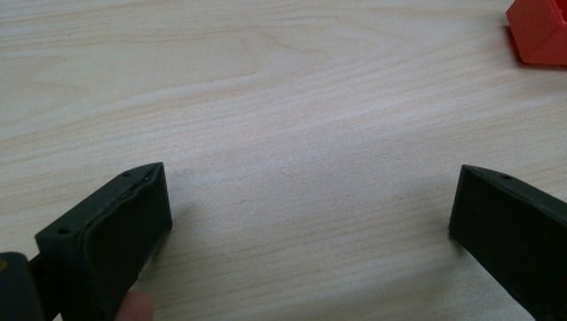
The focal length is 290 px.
Which has the larger depth value, the red block @ (x=542, y=30) or pixel (x=435, y=240)? The red block @ (x=542, y=30)
Which has the larger depth value, pixel (x=158, y=199) or pixel (x=249, y=52)? Pixel (x=249, y=52)
Which has the larger depth value, pixel (x=0, y=191) or pixel (x=532, y=240)? Pixel (x=0, y=191)
How far does pixel (x=447, y=119) lie from the point of view of this shot? About 11.5 cm
Find the real distance, not the image one, between pixel (x=249, y=52) and the red block @ (x=542, y=30). About 12.1 cm
I'd like the distance from the camera to pixel (x=484, y=145). About 11.0 cm
